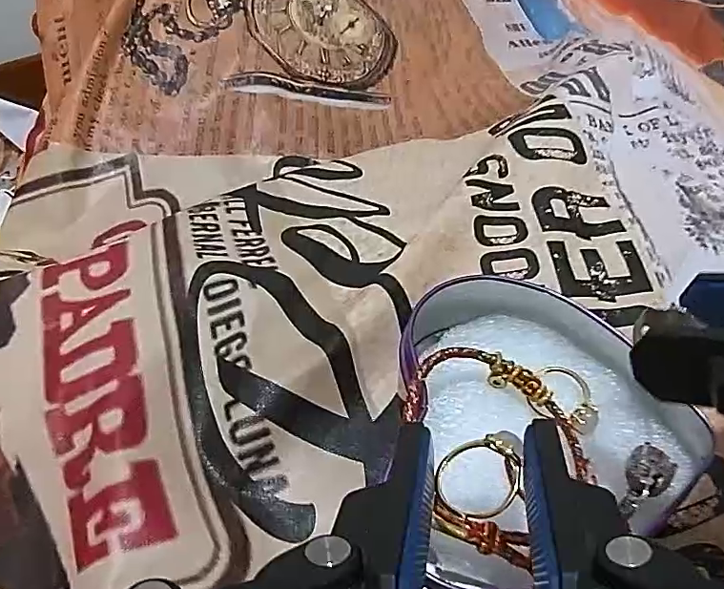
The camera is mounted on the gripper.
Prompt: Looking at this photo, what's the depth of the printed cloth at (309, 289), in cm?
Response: roughly 21.9 centimeters

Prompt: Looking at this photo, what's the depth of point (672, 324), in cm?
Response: roughly 11.9 centimeters

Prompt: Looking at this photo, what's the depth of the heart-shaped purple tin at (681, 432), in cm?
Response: roughly 15.4 centimeters

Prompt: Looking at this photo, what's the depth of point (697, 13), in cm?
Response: roughly 48.0 centimeters

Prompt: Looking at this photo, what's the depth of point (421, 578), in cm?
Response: roughly 8.3 centimeters

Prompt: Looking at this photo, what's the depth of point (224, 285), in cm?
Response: roughly 20.8 centimeters

